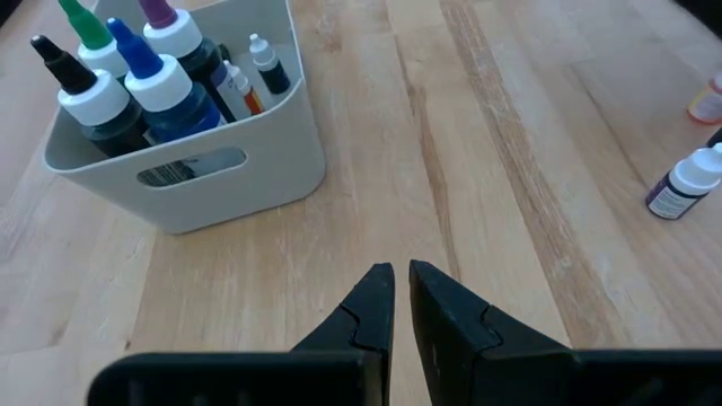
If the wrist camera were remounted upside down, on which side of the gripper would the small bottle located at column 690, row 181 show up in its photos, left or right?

Left

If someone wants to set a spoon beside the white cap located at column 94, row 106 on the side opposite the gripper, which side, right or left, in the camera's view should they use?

Left

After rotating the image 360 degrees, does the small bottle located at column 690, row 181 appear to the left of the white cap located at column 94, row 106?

No

